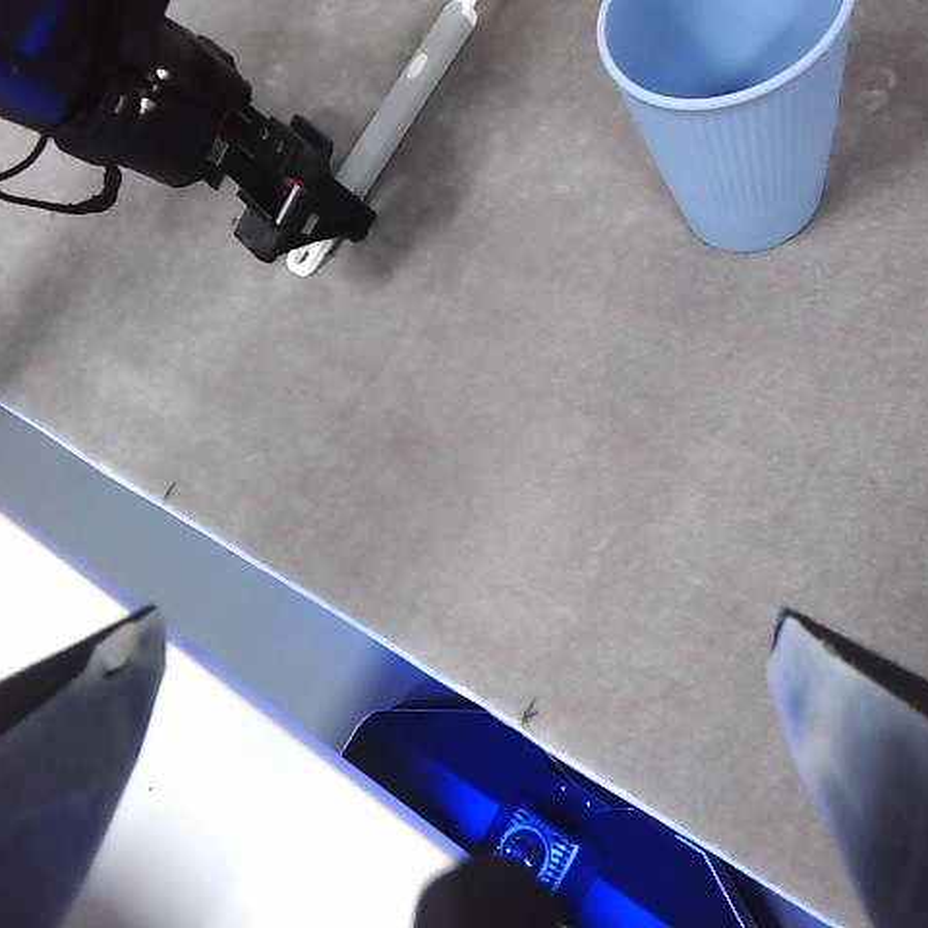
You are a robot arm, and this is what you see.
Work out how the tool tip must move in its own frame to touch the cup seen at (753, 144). right 0.093m, up 0.066m and forward 0.193m
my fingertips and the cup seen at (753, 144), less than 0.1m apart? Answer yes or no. no
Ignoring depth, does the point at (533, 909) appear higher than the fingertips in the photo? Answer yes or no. no
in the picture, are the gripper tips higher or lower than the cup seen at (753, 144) lower
